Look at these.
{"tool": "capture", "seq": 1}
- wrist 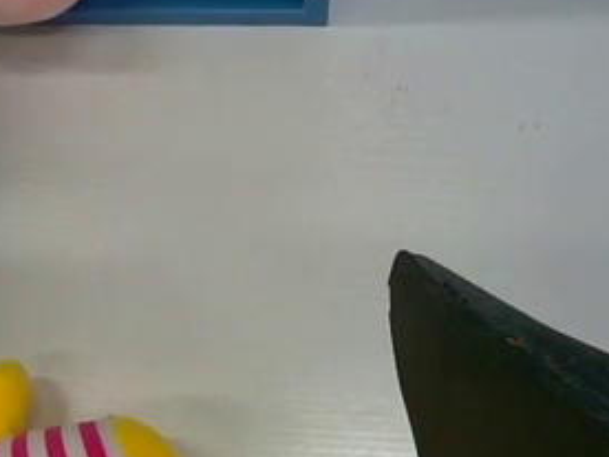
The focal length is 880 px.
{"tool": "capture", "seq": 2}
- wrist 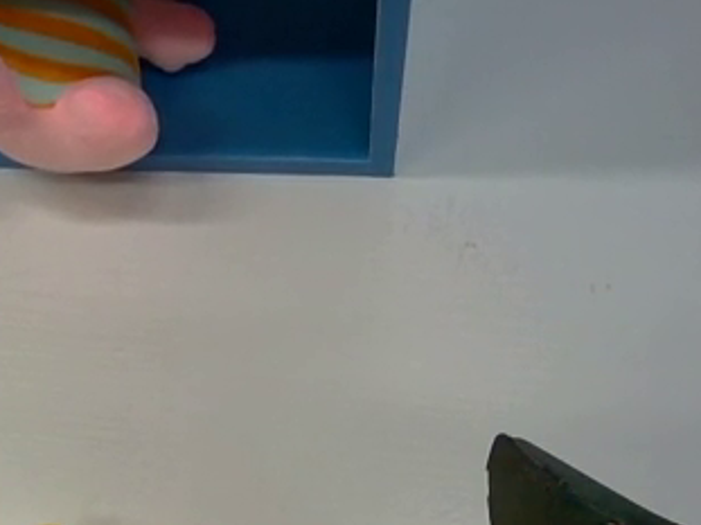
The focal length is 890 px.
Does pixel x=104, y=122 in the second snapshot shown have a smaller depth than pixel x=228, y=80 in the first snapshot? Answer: Yes.
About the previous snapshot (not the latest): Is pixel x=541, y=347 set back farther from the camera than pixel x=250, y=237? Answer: No.
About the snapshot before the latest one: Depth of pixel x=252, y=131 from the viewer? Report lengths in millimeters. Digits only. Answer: 410
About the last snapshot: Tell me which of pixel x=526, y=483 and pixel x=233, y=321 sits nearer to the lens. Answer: pixel x=526, y=483
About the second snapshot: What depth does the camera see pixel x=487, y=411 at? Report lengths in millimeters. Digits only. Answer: 372
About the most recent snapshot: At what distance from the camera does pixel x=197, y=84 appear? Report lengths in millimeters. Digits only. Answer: 438
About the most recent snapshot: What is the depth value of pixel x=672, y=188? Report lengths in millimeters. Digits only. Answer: 427
